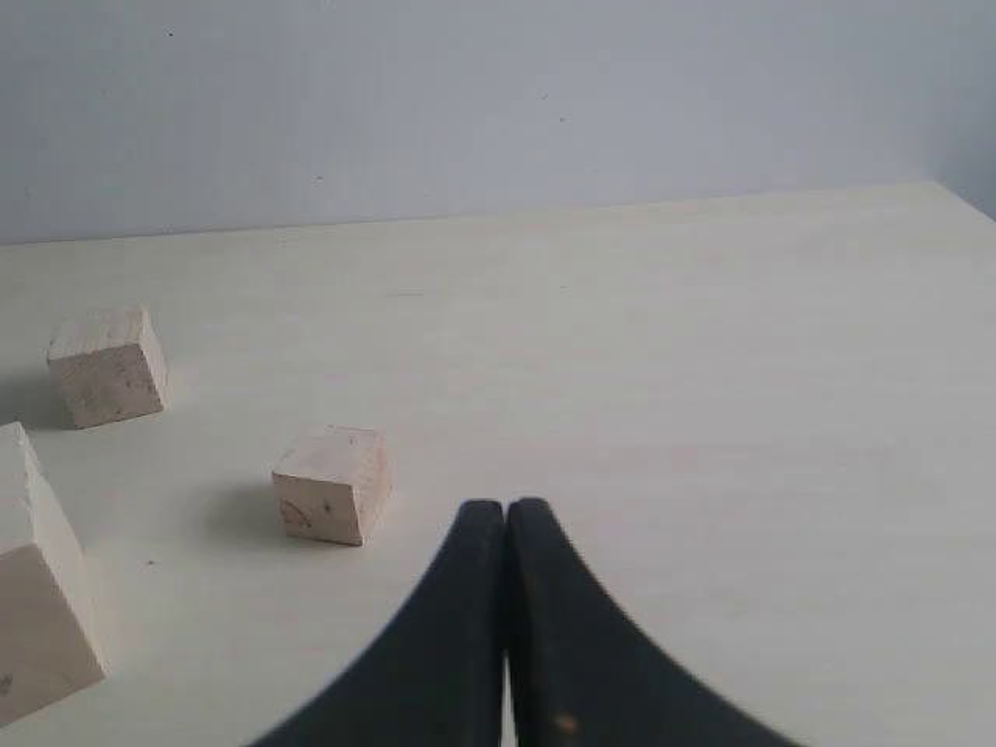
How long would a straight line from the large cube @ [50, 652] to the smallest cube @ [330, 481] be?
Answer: 0.121 metres.
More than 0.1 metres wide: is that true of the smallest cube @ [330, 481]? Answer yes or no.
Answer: No.
